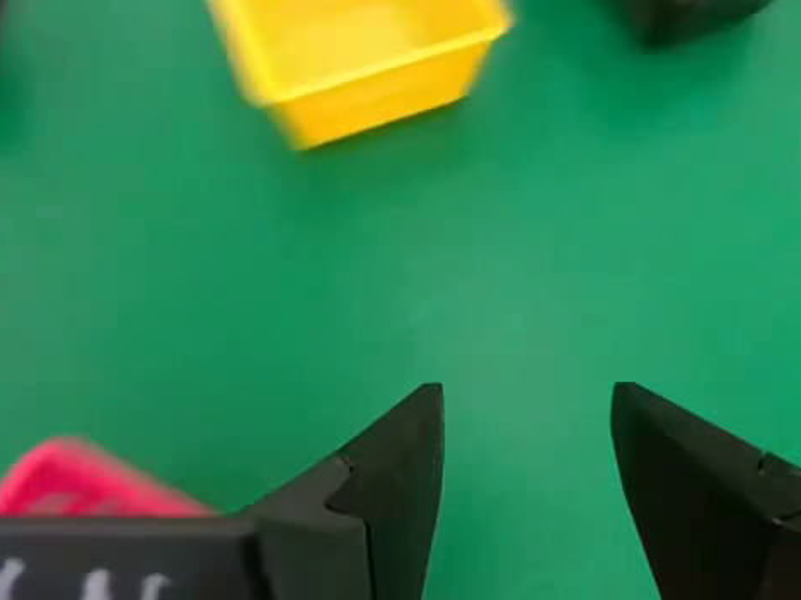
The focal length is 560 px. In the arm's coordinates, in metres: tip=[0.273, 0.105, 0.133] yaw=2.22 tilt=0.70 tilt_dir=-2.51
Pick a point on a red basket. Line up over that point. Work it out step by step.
Red basket: at (84, 481)
Spot straight below the gripper: (494, 459)
Error right in the picture ~ -0.130 m
Error up in the picture ~ -0.013 m
Picture right, in the arm's axes = (cos(yaw), sin(yaw)) = (cos(2.22), sin(2.22)) = (-0.605, 0.797)
Picture up, in the arm's axes = (-sin(yaw), cos(yaw)) = (-0.797, -0.605)
Move = error right * picture right + error up * picture up = -0.130 * (-0.605, 0.797) + (-0.013) * (-0.797, -0.605) = (0.089, -0.096) m
New position = tip + move = (0.273, 0.105) + (0.089, -0.096) = (0.362, 0.009) m
Distance to move = sqrt(0.089**2 + (-0.096)**2) = 0.131 m
Lined up to begin with (within 0.02 m)? 0.131 >= 0.02, so no
